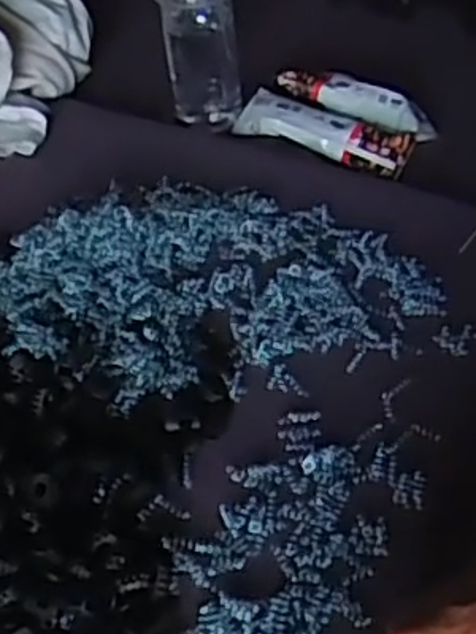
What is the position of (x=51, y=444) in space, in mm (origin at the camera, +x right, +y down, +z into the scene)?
(-109, 75, 548)

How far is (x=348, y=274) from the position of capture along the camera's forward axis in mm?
658

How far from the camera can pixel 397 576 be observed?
501 millimetres

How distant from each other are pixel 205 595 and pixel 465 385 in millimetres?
218

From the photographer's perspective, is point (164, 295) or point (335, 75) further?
point (335, 75)

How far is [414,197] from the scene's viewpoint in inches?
28.31

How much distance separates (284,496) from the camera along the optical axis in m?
0.542

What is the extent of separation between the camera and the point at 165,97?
85.0cm

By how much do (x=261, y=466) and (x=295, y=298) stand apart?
137 mm

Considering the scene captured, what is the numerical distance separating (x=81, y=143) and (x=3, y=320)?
213 mm

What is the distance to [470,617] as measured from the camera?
0.364 metres

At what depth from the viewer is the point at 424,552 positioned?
0.515m

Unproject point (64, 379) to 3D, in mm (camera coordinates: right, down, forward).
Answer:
(-110, 40, 592)

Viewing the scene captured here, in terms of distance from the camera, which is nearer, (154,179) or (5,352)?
(5,352)

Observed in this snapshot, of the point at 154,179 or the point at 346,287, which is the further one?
the point at 154,179

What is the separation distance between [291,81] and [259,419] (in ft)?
1.188

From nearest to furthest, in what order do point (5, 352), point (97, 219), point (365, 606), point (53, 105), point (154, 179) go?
point (365, 606) < point (5, 352) < point (97, 219) < point (154, 179) < point (53, 105)

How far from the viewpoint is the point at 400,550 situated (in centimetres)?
51.5

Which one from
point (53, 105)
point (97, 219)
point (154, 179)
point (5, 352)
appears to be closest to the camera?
point (5, 352)

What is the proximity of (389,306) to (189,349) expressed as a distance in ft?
0.466

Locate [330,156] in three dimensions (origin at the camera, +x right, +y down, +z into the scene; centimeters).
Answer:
(7.8, -13.4, 77.0)

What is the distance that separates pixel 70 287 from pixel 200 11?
0.826 ft

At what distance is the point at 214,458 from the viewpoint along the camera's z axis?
564mm
